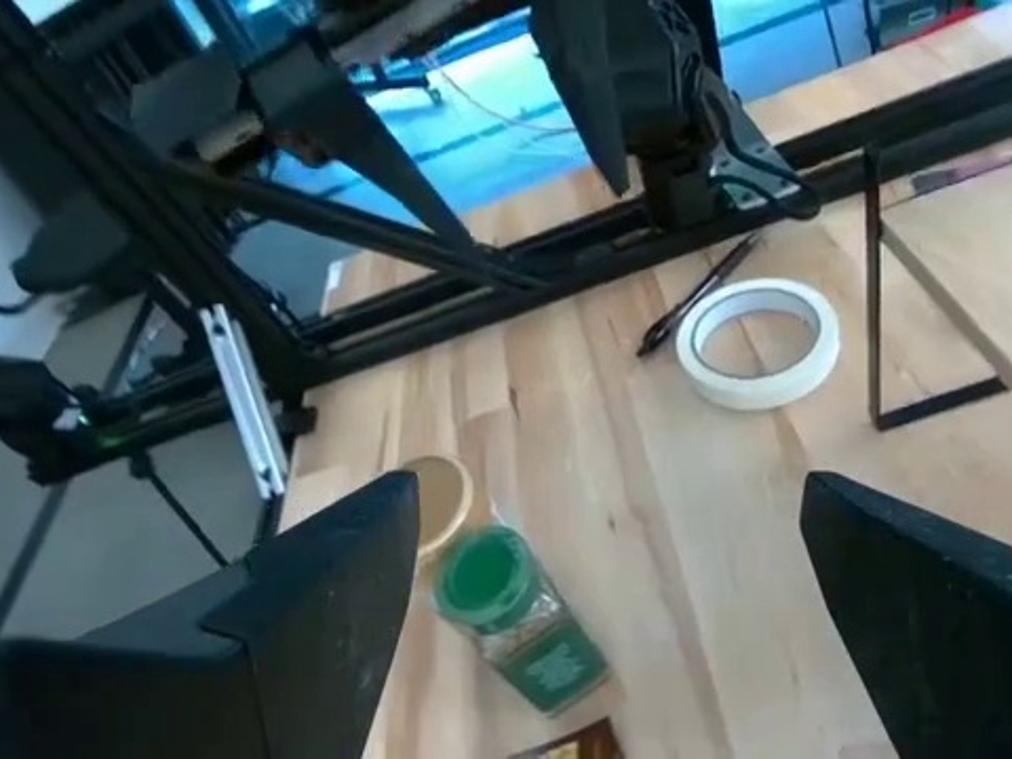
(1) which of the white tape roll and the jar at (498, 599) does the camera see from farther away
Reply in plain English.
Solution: The white tape roll, by depth.
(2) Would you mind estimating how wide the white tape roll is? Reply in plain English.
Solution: Around 99 mm across.
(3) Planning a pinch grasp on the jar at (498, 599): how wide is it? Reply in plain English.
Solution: Probably around 40 mm.
